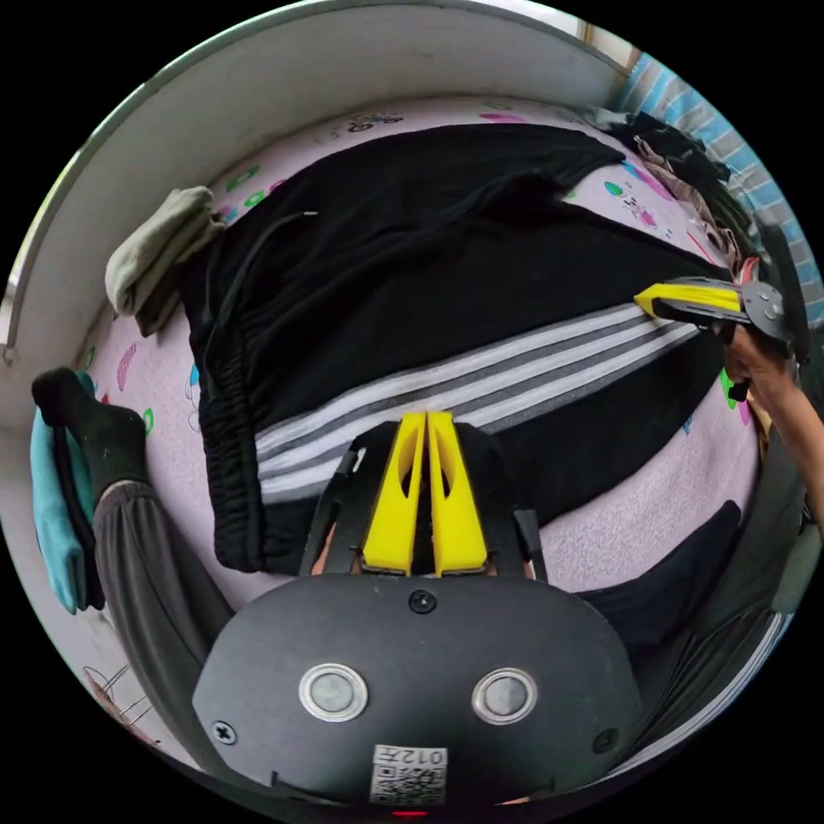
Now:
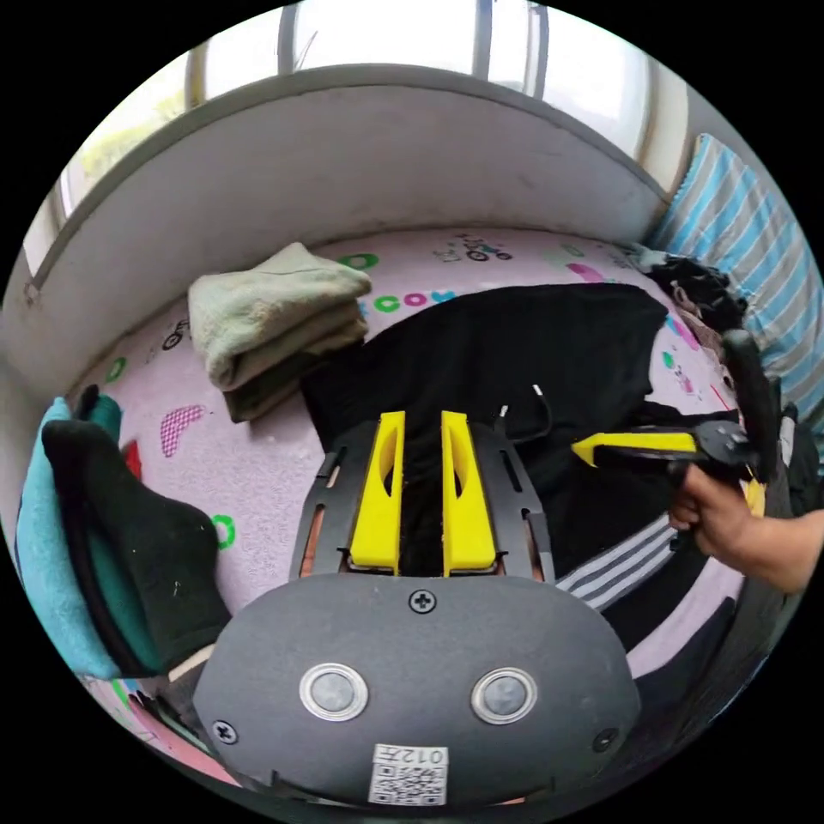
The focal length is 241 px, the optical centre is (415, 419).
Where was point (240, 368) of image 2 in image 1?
[137, 296]
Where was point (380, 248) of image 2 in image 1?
[266, 157]
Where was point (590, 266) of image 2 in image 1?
[514, 115]
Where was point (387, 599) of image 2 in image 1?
on the gripper
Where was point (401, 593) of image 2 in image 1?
on the gripper
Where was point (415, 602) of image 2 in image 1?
on the gripper
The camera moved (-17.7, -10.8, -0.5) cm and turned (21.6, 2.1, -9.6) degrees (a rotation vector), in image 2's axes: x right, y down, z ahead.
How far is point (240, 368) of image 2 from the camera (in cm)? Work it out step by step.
Match in image 1: (137, 296)
Lens distortion: too large to triangulate
Estimated depth: about 21.1 cm
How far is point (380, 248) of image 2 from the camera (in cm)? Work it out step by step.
Match in image 1: (266, 157)
Lens distortion: too large to triangulate
Estimated depth: about 47.1 cm
